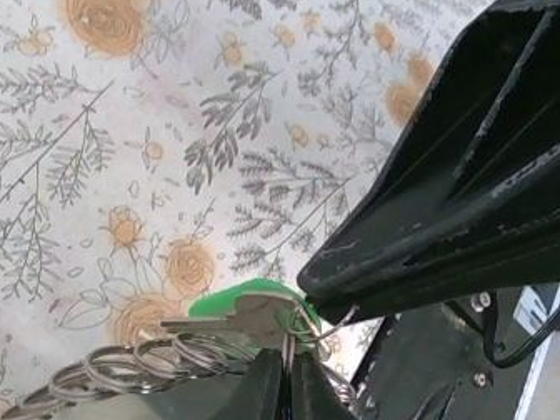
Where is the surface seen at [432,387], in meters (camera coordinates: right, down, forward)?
(0.096, 0.111, 0.394)

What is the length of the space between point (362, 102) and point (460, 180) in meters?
0.32

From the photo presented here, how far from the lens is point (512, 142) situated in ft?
0.45

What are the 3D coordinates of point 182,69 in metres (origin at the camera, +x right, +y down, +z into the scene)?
(-0.054, -0.078, 0.374)

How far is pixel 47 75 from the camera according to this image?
327 mm

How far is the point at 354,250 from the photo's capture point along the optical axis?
0.14 meters

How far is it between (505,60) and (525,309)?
1.154ft

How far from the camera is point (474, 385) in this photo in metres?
0.41

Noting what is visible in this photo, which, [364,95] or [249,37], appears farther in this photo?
[364,95]

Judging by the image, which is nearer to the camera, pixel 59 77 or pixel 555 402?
pixel 59 77

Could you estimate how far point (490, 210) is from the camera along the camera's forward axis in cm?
12.1

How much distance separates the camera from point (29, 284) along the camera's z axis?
0.29 meters

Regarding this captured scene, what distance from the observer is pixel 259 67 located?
15.99 inches

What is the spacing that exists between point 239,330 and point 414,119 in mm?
66

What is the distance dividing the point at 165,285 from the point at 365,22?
0.851 feet

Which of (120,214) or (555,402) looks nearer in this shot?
(120,214)

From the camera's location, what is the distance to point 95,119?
0.33m
